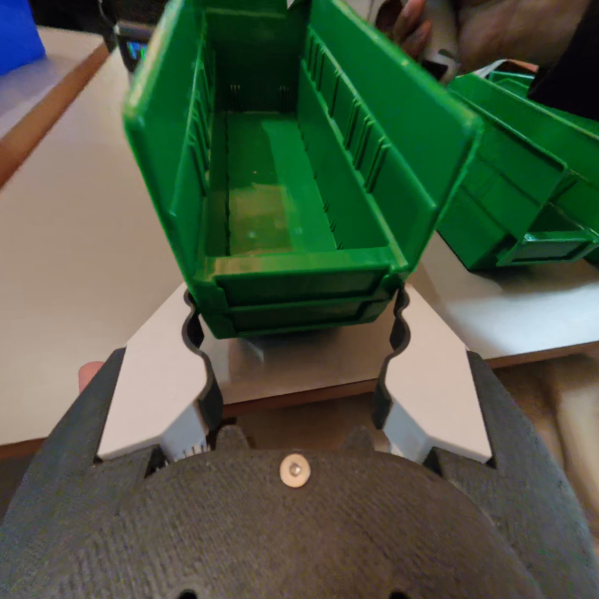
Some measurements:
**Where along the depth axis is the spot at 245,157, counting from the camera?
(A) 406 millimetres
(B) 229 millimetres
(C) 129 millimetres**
B

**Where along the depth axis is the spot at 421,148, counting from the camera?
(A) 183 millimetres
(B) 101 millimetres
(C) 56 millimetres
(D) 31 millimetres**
B

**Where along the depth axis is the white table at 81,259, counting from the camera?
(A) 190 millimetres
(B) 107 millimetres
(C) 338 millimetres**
A

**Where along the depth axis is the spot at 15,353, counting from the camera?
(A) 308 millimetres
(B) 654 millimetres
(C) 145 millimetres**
C

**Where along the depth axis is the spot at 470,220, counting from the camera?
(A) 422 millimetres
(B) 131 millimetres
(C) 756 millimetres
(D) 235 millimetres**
D

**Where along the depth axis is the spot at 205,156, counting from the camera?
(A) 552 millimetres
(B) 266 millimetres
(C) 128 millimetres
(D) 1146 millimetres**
C

